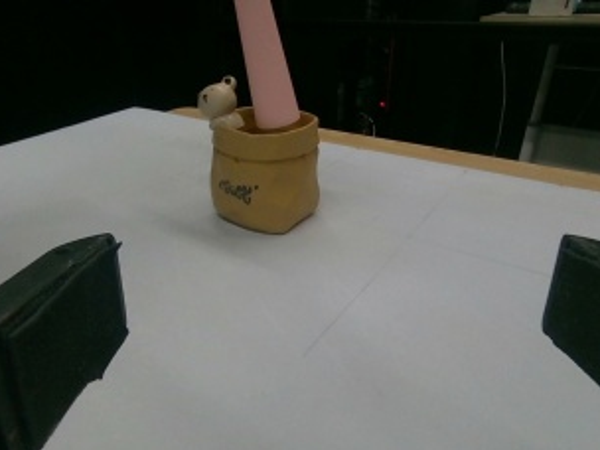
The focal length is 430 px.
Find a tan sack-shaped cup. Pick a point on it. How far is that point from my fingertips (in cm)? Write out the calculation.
Where the fingertips would meet: pixel (331, 261), depth ≈ 11.2 cm
Tan sack-shaped cup: pixel (265, 176), depth ≈ 29.7 cm
Forward = object depth − fingertip depth = 29.7 − 11.2 = 18.5 cm
Right of the fingertips ≈ -3.1 cm
Down from the fingertips ≈ -4.8 cm
Distance = √(forward² + right² + down²) = √(18.5² + (-3.1)² + (-4.8)²) = 19.4 cm
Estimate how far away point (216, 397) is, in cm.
19.6
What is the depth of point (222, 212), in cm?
33.7
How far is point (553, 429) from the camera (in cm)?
17.6
